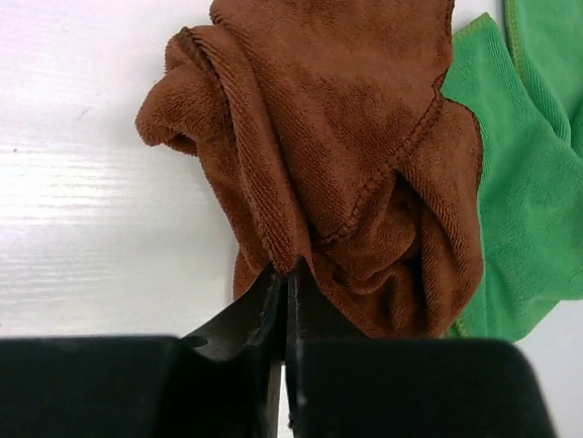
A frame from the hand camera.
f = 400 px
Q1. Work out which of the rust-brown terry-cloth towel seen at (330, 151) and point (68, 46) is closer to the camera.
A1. The rust-brown terry-cloth towel seen at (330, 151).

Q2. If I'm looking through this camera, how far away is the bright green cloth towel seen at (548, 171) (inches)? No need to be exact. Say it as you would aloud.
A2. Ten inches.

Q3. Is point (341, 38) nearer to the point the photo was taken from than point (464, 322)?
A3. Yes.

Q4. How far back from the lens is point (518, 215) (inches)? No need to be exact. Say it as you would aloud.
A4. Ten inches.

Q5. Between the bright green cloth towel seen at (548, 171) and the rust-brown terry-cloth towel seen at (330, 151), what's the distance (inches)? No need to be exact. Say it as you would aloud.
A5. Seven inches.

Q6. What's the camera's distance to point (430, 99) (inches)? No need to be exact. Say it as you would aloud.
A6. Seven inches.

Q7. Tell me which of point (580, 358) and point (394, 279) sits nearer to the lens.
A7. Point (394, 279).

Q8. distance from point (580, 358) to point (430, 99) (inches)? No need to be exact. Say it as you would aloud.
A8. Ten inches.

